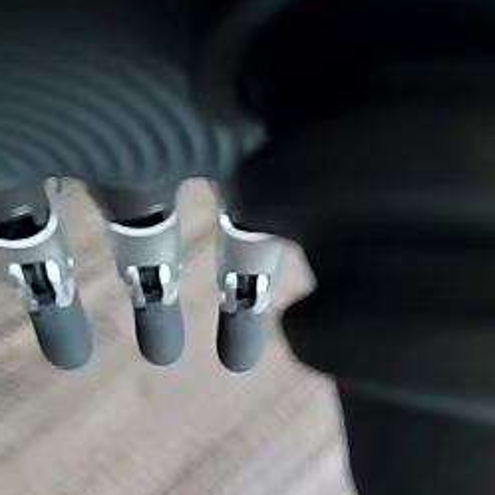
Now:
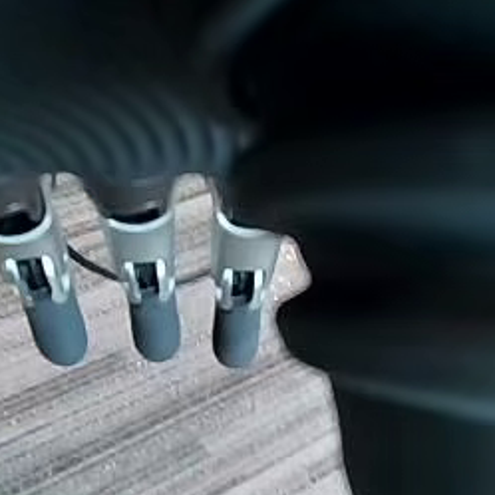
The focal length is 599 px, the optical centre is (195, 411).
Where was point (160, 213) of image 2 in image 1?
on the gripper
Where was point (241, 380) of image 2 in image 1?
hidden
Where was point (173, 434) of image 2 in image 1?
hidden
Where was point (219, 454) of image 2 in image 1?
hidden
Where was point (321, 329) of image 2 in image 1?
on the gripper
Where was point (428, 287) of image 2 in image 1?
on the gripper
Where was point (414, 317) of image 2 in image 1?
on the gripper
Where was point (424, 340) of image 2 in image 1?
on the gripper
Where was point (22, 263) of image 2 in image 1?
on the gripper
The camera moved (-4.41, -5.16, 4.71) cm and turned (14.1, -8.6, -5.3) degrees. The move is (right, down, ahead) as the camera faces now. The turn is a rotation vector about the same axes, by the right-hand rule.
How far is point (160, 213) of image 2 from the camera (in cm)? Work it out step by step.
Match in image 1: it moves with the camera, so can't triangulate
Depth ≈ 14.2 cm
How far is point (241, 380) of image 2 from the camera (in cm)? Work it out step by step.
Match in image 1: hidden, so can't triangulate
Depth ≈ 60.8 cm
